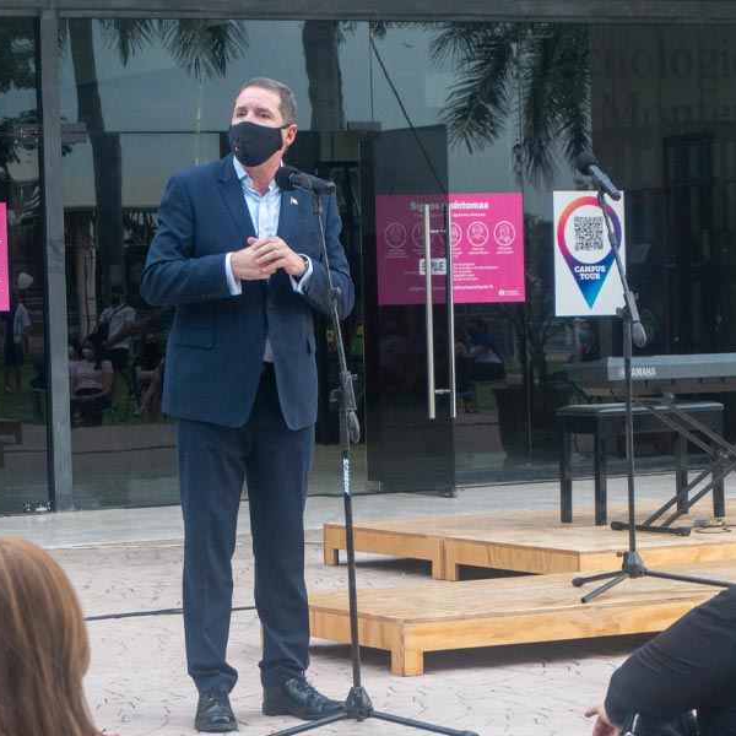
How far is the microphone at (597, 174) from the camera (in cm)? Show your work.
Edges: (580, 153), (616, 200)
True span parallel to the image plane ~ 22.5 cm
Span in pixels = sqrt((616 - 580)**2 + (200 - 153)**2) = 59 px
Focal length ~ 3260 px
Distance from the camera = focal length * true span / span in pixels = 3260 * 22.5 / 59 = 1243.2 cm
